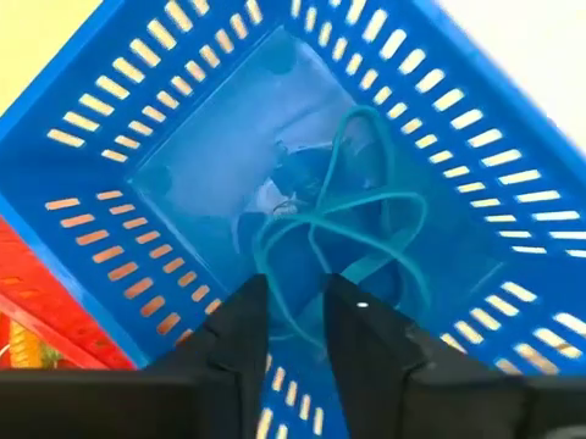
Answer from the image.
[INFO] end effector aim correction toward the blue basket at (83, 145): Left 0.07 m, up 0.04 m
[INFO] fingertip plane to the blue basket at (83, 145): 0.03 m
